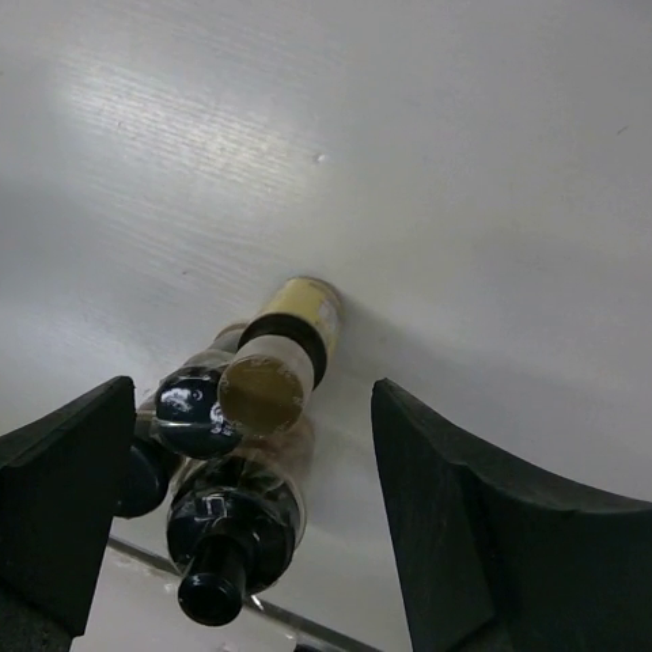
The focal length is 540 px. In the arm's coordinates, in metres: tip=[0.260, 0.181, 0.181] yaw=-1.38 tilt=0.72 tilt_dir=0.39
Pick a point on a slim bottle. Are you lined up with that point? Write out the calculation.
Slim bottle: at (192, 427)
Going straight down, the gripper lands at: (264, 372)
Gap right in the picture ≈ -0.039 m
Gap up in the picture ≈ -0.036 m
Picture right, in the arm's axes = (cos(yaw), sin(yaw)) = (cos(-1.38), sin(-1.38)) = (0.190, -0.982)
Picture up, in the arm's axes = (-sin(yaw), cos(yaw)) = (0.982, 0.190)
Move = gap right * picture right + gap up * picture up = -0.039 * (0.190, -0.982) + (-0.036) * (0.982, 0.190) = (-0.043, 0.031) m
New position = tip + move = (0.260, 0.181) + (-0.043, 0.031) = (0.217, 0.212) m
Length of the move = sqrt((-0.043)^2 + 0.031^2) = 0.053 m
Lined up (within 0.02 m)? 0.053 >= 0.02, so no
